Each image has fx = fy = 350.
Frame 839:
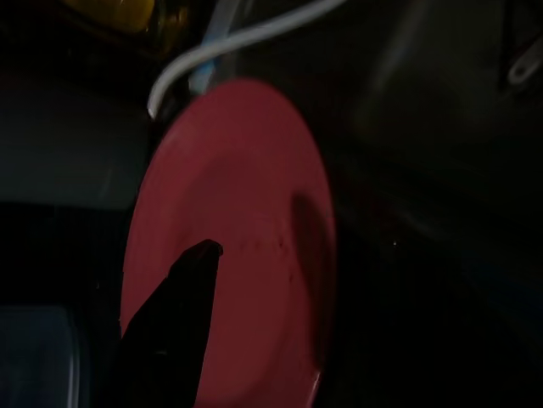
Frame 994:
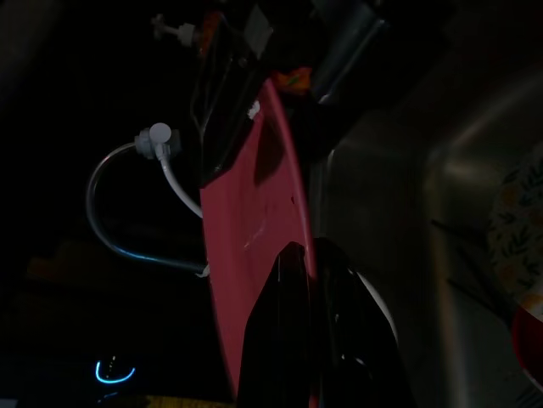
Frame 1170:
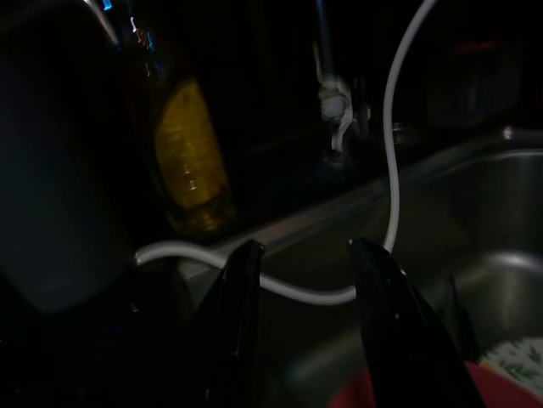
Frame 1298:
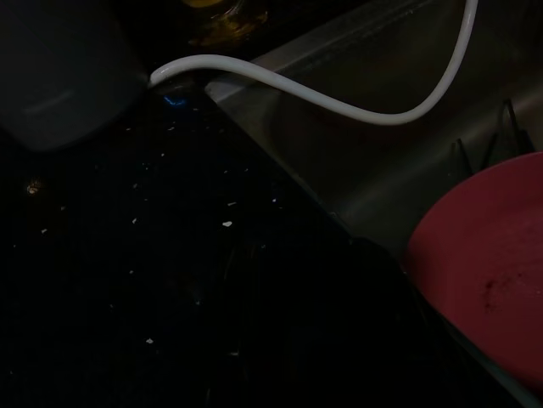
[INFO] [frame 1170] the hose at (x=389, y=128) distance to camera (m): 0.43
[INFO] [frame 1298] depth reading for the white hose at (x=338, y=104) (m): 0.30
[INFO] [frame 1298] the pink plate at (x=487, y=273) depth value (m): 0.25
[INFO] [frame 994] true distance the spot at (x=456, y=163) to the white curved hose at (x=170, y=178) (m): 0.42
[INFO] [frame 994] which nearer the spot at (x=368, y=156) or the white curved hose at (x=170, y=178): white curved hose at (x=170, y=178)
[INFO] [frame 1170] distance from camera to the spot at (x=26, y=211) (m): 0.28
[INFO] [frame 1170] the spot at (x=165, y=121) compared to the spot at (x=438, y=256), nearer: spot at (x=165, y=121)
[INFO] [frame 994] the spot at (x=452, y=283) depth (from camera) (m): 0.48
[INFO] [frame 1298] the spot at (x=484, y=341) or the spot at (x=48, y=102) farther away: spot at (x=484, y=341)
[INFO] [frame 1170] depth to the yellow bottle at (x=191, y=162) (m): 0.40
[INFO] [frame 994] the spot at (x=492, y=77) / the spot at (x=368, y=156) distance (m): 0.19
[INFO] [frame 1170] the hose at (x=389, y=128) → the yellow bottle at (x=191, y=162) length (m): 0.25
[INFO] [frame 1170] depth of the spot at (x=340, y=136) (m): 0.42
